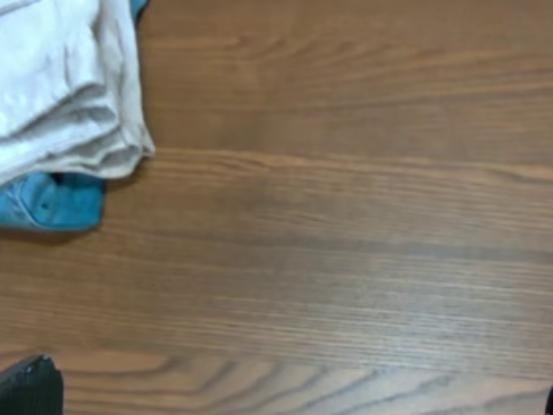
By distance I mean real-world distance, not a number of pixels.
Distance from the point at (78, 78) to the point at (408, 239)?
9.8 inches
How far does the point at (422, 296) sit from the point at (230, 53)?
10.5 inches
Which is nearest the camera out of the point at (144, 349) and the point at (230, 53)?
the point at (144, 349)
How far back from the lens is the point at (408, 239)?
14.6 inches
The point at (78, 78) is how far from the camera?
13.2 inches
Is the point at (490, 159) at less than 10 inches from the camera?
no
